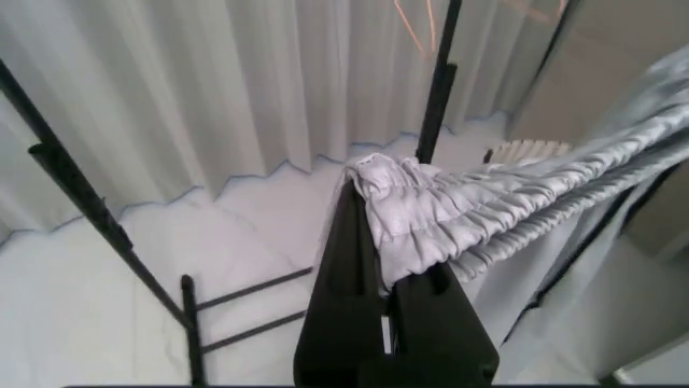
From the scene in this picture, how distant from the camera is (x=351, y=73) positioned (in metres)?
1.312

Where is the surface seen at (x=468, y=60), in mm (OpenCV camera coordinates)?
(543, -581, 1496)

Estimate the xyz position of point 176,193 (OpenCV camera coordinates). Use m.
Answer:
(-0.671, -0.010, 1.403)

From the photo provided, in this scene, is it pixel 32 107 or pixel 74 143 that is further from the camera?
pixel 74 143

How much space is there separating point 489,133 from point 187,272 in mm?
1538

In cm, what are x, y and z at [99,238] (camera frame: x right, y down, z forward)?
(-90.3, 15.9, 128.5)

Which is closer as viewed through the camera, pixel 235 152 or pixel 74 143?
pixel 74 143

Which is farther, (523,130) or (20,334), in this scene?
(523,130)

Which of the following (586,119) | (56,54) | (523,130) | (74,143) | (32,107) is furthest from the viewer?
(523,130)

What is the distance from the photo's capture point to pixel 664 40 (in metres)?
1.126

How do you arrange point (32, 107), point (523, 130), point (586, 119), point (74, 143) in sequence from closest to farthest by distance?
point (32, 107)
point (74, 143)
point (586, 119)
point (523, 130)

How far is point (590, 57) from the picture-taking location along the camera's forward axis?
4.351ft

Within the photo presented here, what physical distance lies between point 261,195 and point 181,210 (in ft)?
1.043

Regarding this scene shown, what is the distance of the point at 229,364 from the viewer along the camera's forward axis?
3.314ft

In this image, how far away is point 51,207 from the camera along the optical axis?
4.093 ft

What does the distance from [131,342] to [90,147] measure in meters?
0.655

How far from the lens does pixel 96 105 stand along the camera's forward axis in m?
1.077

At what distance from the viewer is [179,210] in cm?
139.3

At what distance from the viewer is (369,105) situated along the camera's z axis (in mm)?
1499

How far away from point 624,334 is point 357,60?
4.226ft

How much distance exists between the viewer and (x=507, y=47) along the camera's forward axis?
5.146 feet

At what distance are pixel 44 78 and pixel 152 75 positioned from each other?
0.902 feet

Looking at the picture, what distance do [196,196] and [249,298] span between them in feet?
1.746
